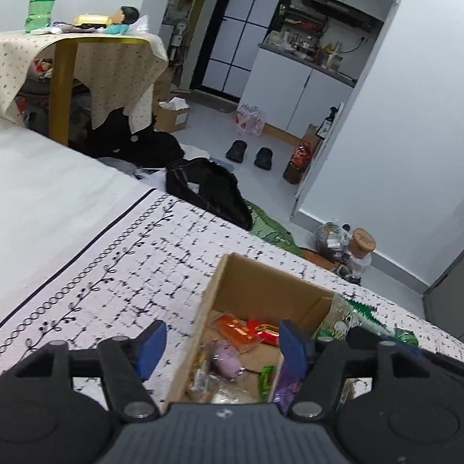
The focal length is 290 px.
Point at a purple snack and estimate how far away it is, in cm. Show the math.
Pixel: (226, 359)
Edges: (217, 340), (234, 378)
Span in the image = sqrt((234 - 217)**2 + (378 - 340)**2) = 42 px
Physical span ~ 4.3 cm
Depth = focal length * physical span / span in the image = 290 * 4.3 / 42 = 29.7 cm
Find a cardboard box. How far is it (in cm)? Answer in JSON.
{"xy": [245, 288], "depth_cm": 33.8}
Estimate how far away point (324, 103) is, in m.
2.055
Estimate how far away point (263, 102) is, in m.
2.249
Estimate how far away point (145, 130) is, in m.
1.293
